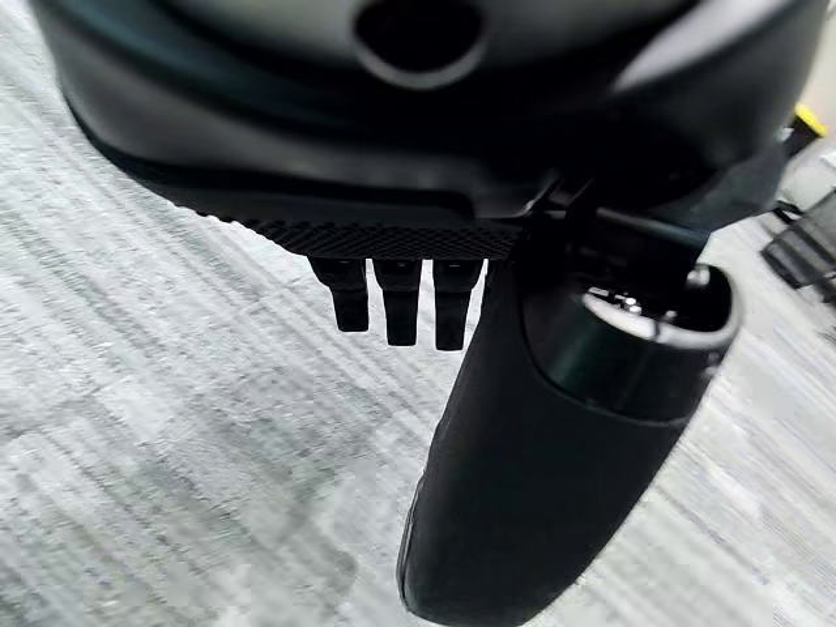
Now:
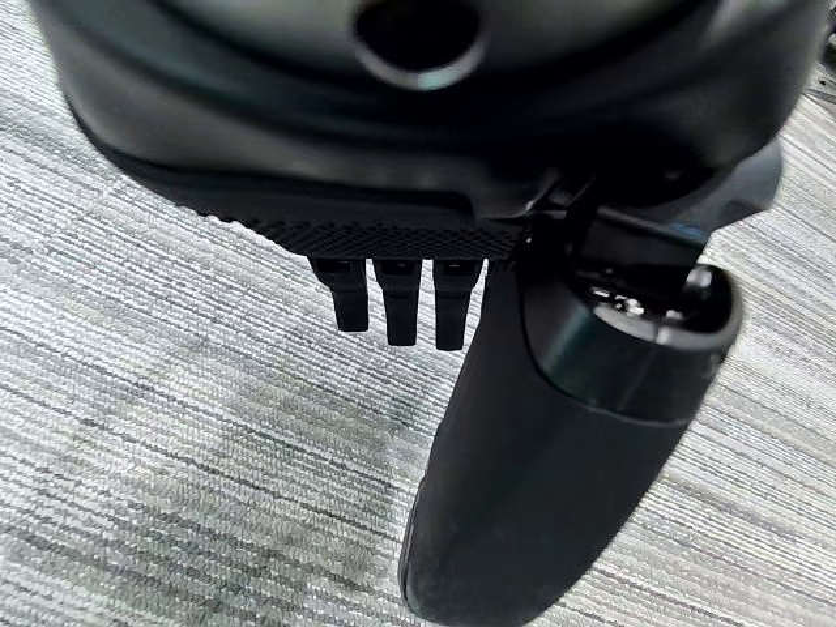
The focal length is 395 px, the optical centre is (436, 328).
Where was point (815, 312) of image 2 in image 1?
out of view
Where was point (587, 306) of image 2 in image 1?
on the gripper
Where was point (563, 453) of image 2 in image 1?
on the gripper
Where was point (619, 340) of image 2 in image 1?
on the gripper
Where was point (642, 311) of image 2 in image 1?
on the gripper
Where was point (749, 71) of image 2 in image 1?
on the gripper
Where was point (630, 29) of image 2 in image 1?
on the gripper
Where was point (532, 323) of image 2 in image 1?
on the gripper
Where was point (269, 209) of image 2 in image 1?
on the gripper
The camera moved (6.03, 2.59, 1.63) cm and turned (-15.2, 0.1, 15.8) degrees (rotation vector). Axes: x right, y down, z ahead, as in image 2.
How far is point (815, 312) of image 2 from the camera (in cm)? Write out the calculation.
Same point in image 1: out of view, so can't triangulate
Estimated depth ≈ 39.7 cm
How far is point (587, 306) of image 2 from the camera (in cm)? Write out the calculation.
Same point in image 1: it moves with the camera, so can't triangulate
Estimated depth ≈ 6.2 cm
